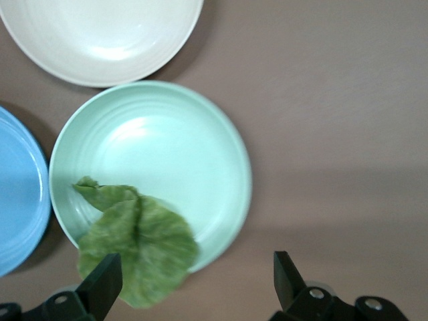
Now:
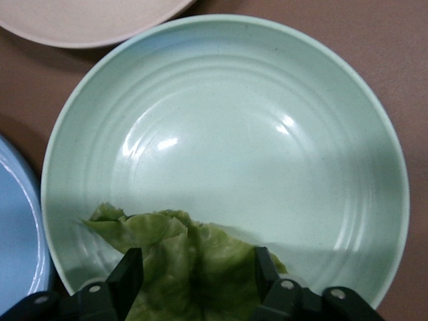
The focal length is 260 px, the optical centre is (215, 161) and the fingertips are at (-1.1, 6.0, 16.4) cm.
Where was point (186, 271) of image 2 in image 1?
[132, 220]
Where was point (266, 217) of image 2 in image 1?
[180, 196]
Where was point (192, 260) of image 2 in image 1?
[136, 215]
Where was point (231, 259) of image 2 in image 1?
[157, 216]
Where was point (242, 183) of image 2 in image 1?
[170, 175]
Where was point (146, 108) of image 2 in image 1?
[119, 123]
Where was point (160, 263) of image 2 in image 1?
[117, 213]
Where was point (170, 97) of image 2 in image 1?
[135, 119]
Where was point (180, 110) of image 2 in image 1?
[140, 127]
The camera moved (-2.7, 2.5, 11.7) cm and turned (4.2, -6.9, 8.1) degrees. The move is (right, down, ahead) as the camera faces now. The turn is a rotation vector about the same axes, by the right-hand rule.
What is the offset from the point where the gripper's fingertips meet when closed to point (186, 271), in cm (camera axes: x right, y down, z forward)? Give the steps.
Match in image 1: (132, 220)
Lens distortion: small
Without the rotation = (132, 220) rotated by (-4.2, 6.9, -8.1) degrees = (174, 247)
Shift in y = 247 - 271 = -24 px
Pixels from centre = 247 - 161 = 86 px
Depth = (focal length * move down - pixels from centre * move ahead) / shift = (260 * 2.5 - 86 * 11.7) / (-24) = (650 - 1006.2) / (-24) = -356.2 / (-24) = 14.8 cm
Right of the camera = (x - centre x) * depth / focal length = (186 - 215) * 14.8 / 260 = -1.7 cm
Down from the camera = (y - centre y) * depth / focal length = (271 - 161) * 14.8 / 260 = 6.3 cm
From the fingertips = (right, down, depth) - fingertips = (-1.7, 6.3, 14.8) - (-1.1, 6.0, 16.4) = (-0.6, 0.3, -1.6) cm
Between the fingers? yes
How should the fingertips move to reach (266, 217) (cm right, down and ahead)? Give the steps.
Match in image 1: (180, 196)
Lens distortion: small
Without the rotation = (180, 196) rotated by (-4.2, 6.9, -8.1) degrees = (218, 218)
Shift in x = 218 - 266 = -48 px
Pixels from centre = 218 - 215 = 3 px
Depth = (focal length * move right - pixels from centre * move ahead) / shift = (260 * (-2.7) - 3 * 11.7) / (-48) = (-702 - 35.1) / (-48) = -737.1 / (-48) = 15.4 cm
Right of the camera = (x - centre x) * depth / focal length = (266 - 215) * 15.4 / 260 = 3.0 cm
Down from the camera = (y - centre y) * depth / focal length = (217 - 161) * 15.4 / 260 = 3.3 cm
From the fingertips = (right, down, depth) - fingertips = (3.0, 3.3, 15.4) - (-1.1, 6.0, 16.4) = (4.1, -2.7, -1.0) cm
Between the fingers? no
